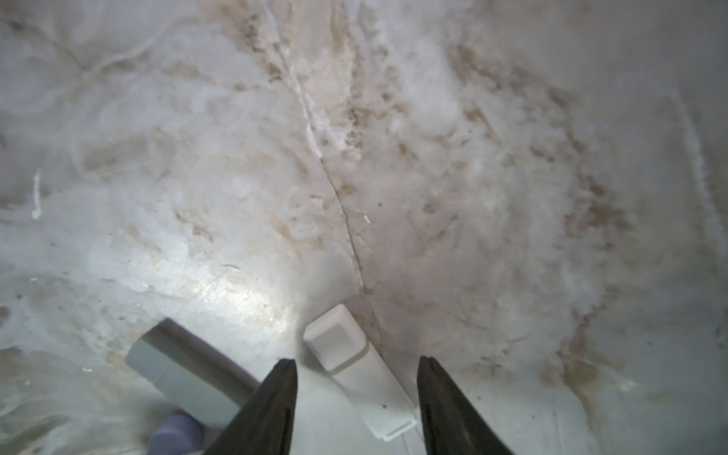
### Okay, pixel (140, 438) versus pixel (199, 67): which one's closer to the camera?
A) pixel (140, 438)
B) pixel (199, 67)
B

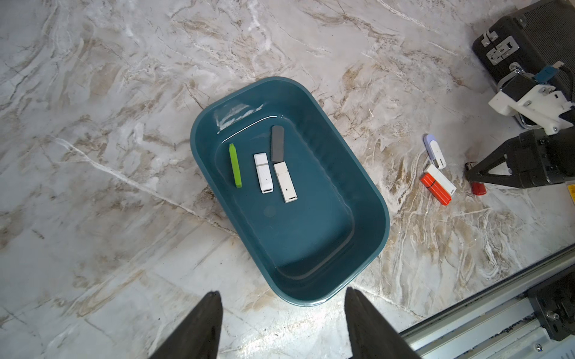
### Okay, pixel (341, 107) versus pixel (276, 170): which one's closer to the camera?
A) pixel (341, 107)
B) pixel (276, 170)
B

